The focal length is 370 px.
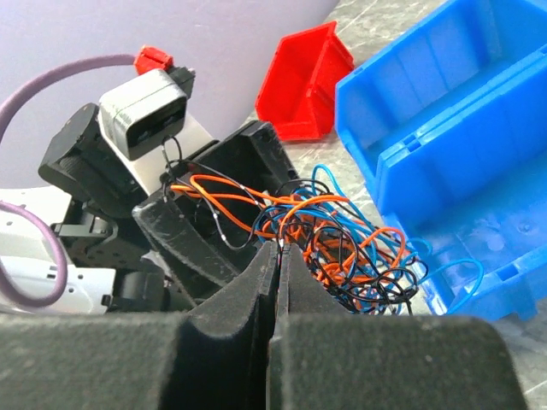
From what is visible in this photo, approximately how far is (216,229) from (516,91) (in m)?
0.280

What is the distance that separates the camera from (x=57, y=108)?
0.632 m

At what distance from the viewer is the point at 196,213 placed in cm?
22.7

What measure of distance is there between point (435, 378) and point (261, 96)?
0.620m

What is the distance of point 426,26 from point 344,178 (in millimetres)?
214

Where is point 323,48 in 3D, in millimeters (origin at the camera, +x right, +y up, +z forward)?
(76, 236, 552)

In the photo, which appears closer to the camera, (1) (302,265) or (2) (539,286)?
(1) (302,265)

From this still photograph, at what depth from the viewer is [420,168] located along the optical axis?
1.152 ft

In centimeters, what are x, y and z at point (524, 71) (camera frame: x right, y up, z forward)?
(21.6, 11.5, 30.3)

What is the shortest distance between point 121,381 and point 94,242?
1.082 feet

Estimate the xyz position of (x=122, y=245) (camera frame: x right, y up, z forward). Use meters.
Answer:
(-0.129, -0.035, 0.327)

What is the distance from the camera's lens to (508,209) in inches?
14.34

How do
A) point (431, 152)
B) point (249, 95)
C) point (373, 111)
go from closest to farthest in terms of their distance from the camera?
point (431, 152) → point (373, 111) → point (249, 95)

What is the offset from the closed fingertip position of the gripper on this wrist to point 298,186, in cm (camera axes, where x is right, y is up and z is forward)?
(1.4, 3.1, 10.6)

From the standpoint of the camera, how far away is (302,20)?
2.602 feet

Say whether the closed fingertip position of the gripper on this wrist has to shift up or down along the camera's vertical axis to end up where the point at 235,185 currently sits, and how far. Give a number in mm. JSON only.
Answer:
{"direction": "up", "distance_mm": 31}

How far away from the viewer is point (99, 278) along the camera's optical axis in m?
0.451

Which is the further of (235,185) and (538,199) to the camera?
(538,199)

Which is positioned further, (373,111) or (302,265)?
(373,111)

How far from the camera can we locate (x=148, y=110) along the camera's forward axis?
0.206 m

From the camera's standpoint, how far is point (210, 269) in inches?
8.59

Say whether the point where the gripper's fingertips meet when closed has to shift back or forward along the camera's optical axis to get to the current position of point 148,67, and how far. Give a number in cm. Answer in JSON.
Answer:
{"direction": "forward", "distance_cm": 6.6}

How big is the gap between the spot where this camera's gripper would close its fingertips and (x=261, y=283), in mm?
51

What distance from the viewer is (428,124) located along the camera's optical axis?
33.8 cm

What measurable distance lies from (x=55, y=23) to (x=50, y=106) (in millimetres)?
128

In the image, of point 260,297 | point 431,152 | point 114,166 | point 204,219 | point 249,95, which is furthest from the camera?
point 249,95

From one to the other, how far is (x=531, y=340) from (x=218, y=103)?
65.9cm
